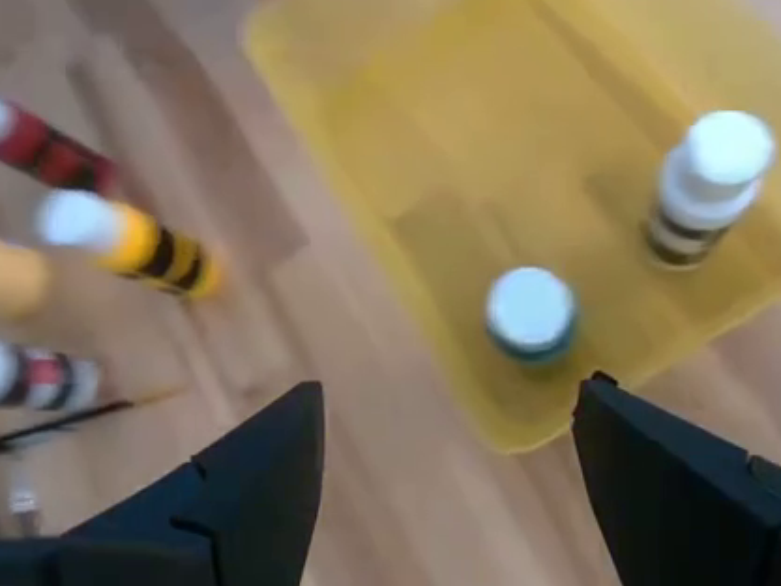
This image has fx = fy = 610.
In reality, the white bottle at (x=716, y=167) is 3.4 centimetres wide.
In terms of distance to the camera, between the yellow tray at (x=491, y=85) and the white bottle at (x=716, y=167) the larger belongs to the yellow tray.
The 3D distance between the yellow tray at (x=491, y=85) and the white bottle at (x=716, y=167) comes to 16.9 centimetres.
